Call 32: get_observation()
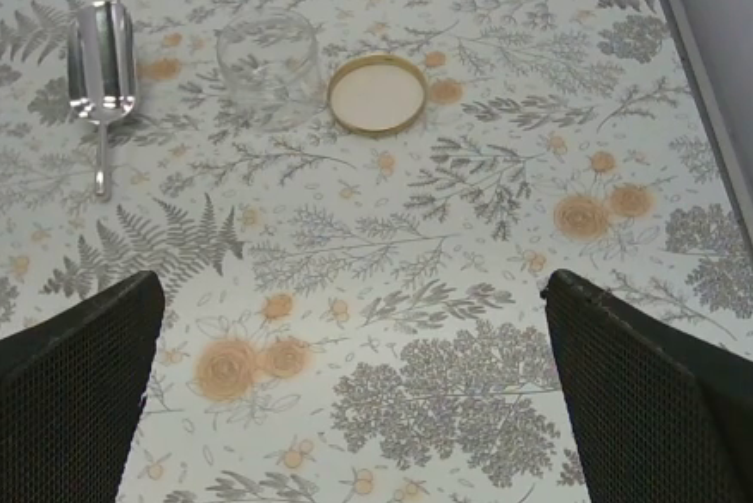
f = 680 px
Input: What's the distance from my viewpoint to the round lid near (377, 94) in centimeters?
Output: About 58.3 cm
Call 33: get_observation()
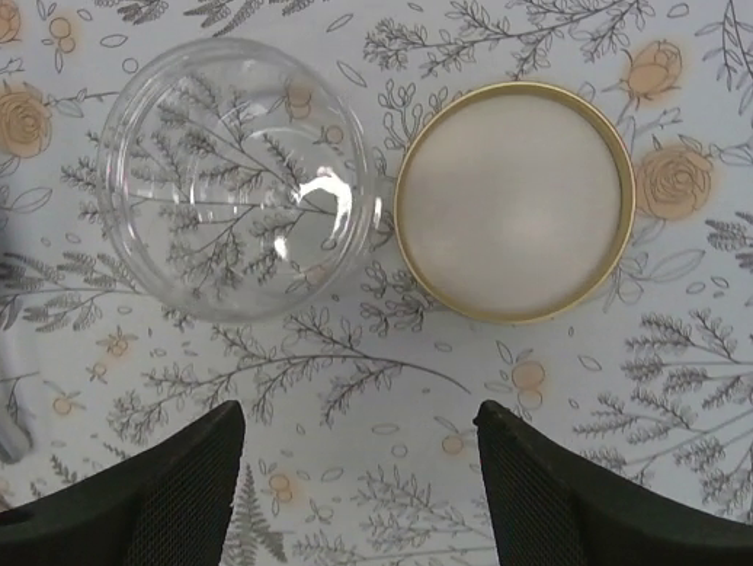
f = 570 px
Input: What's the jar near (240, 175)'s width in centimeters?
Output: About 11.2 cm
